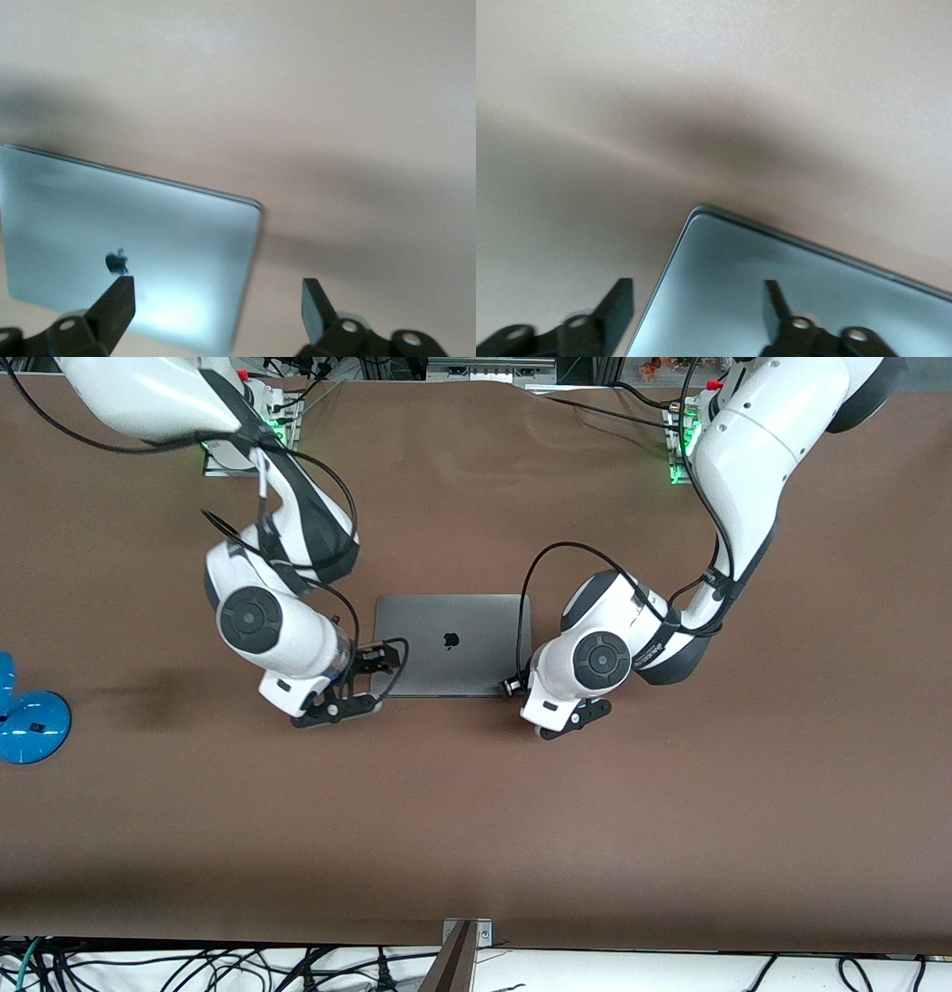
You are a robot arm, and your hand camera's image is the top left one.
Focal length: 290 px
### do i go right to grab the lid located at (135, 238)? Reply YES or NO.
NO.

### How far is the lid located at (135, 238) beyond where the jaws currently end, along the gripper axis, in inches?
6.4

